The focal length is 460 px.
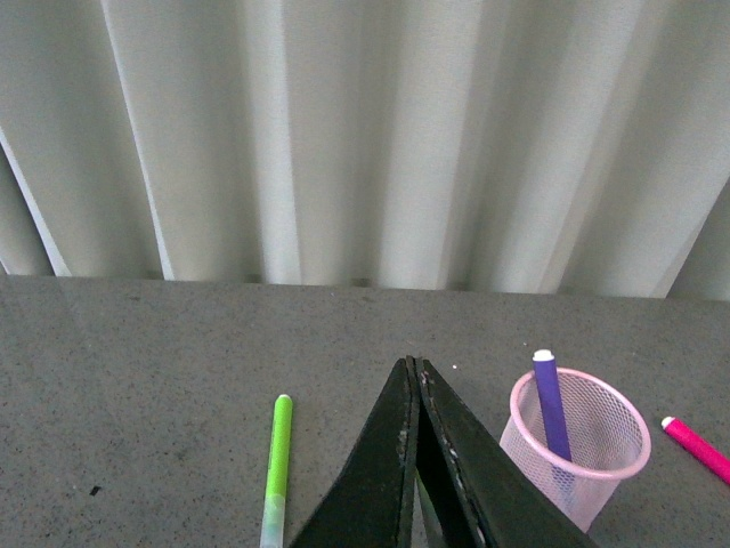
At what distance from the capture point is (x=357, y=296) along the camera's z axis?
57.6 cm

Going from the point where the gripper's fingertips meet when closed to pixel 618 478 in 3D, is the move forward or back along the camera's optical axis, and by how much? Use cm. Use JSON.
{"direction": "forward", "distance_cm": 16.6}

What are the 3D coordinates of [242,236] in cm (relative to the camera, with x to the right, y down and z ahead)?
(-15.8, -5.7, 58.6)

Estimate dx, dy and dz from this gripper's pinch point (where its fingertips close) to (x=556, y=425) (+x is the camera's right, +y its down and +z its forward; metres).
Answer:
(0.127, 0.081, 0.220)

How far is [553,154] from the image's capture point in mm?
492

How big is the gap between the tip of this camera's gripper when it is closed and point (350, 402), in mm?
341

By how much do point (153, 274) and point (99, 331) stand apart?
150 mm

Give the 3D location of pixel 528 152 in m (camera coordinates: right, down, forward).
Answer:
(0.185, -0.145, 0.513)

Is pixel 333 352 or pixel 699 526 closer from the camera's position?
pixel 699 526

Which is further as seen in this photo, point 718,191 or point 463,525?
point 718,191

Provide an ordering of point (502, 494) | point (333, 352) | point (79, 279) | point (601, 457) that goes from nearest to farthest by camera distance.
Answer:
point (502, 494)
point (601, 457)
point (333, 352)
point (79, 279)

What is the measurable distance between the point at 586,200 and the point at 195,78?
1.511ft

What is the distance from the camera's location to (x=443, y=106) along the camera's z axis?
0.457 metres

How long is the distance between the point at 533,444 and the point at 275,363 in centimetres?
26.9

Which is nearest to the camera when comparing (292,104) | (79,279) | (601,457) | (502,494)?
(502,494)

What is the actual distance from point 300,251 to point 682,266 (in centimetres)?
51.0

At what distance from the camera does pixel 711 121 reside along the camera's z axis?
18.78 inches

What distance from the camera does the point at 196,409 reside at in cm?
41.1

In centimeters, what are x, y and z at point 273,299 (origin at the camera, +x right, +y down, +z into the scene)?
(-11.3, 2.3, 55.9)

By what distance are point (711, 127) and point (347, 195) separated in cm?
39.8

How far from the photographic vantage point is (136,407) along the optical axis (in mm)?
410

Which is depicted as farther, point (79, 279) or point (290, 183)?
point (79, 279)

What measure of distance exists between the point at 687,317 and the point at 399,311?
1.221 ft

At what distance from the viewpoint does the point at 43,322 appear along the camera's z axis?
0.503m

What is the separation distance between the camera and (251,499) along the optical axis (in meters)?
0.343

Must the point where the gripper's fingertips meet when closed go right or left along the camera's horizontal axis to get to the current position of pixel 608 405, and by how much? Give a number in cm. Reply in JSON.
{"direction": "right", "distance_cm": 16.8}

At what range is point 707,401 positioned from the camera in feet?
1.507
